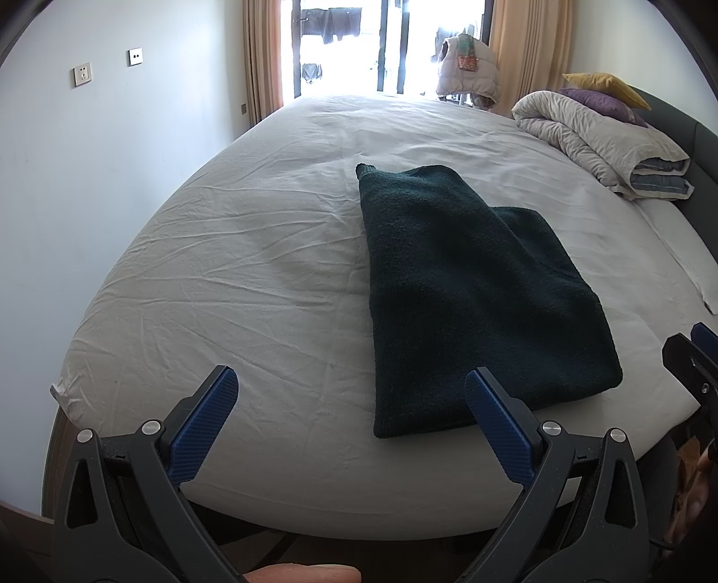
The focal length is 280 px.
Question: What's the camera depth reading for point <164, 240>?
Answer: 284 millimeters

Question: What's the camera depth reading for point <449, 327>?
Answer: 186 millimeters

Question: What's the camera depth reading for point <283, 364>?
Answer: 199 millimeters

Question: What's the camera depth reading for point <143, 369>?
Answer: 178 millimeters

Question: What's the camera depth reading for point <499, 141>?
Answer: 721 millimeters

